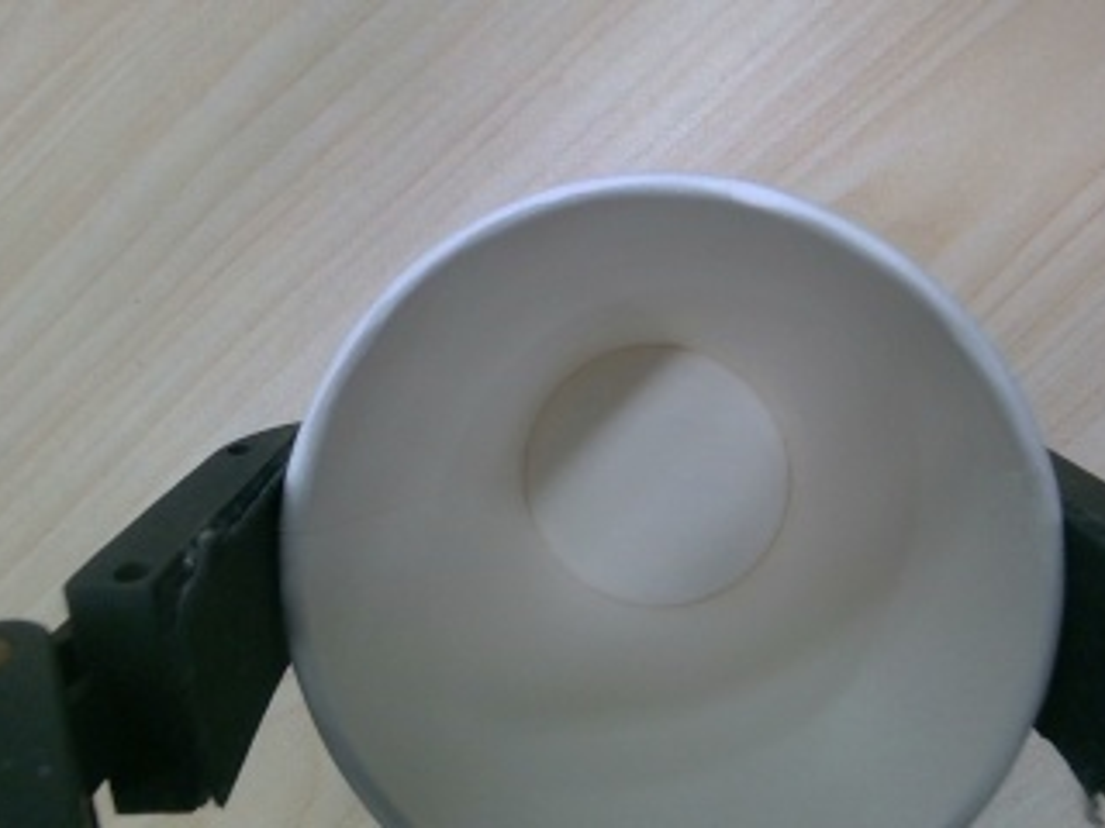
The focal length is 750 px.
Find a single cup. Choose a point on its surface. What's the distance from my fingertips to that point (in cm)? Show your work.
Where the fingertips would meet: pixel (613, 464), depth ≈ 11.4 cm
Single cup: pixel (671, 519), depth ≈ 14.7 cm
Ahead = object depth - fingertip depth = 14.7 - 11.4 = 3.3 cm
Right of the fingertips ≈ 1.4 cm
Down from the fingertips ≈ 1.3 cm
Straight-line distance = √(ahead² + right² + down²) = √(3.3² + 1.4² + 1.3²) = 3.8 cm
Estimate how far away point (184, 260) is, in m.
0.176
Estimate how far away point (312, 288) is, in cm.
17.3
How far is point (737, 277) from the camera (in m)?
0.092
